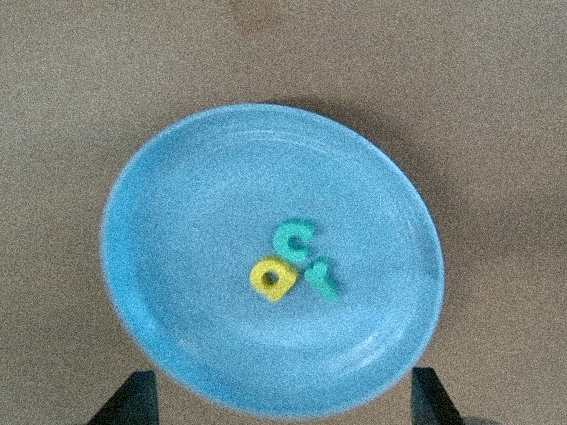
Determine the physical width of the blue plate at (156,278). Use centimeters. 19.4
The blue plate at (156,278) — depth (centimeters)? 27.2
